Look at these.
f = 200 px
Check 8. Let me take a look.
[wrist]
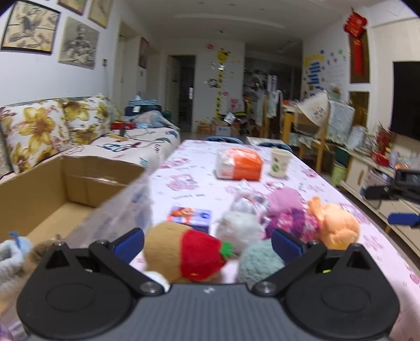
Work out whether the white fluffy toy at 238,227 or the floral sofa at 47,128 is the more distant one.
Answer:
the floral sofa
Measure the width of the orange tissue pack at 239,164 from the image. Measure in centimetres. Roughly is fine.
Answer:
12 centimeters
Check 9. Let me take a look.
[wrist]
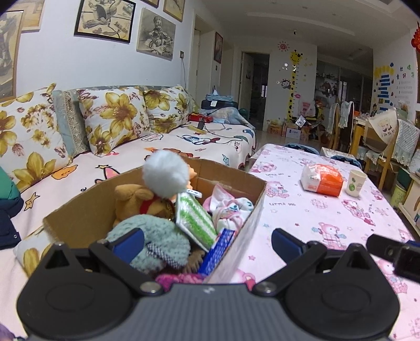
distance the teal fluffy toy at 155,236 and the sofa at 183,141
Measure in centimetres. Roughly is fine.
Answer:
105 centimeters
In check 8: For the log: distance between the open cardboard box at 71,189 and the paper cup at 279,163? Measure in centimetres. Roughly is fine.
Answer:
52 centimeters
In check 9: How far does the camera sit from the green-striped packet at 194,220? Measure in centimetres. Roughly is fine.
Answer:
23 centimeters
